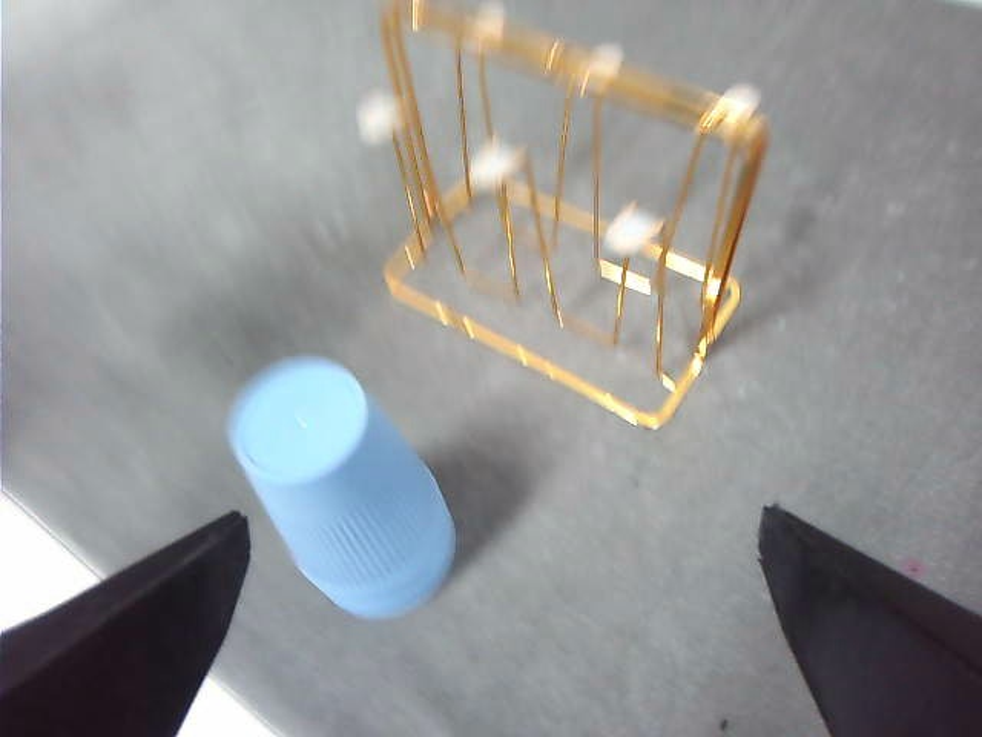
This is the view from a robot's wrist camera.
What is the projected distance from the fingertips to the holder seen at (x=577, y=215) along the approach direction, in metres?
Projected onto the approach axis, the distance from the fingertips to the holder seen at (x=577, y=215) comes to 0.435 metres.
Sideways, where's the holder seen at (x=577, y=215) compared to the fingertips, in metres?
To line the gripper up with the holder seen at (x=577, y=215), it needs to move 0.057 metres right.
